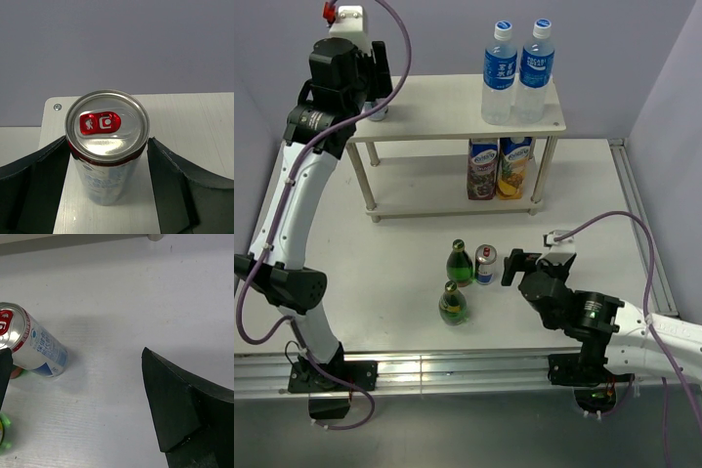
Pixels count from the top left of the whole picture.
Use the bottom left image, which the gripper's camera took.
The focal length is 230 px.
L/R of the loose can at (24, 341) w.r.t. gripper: left
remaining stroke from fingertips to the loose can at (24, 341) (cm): 4
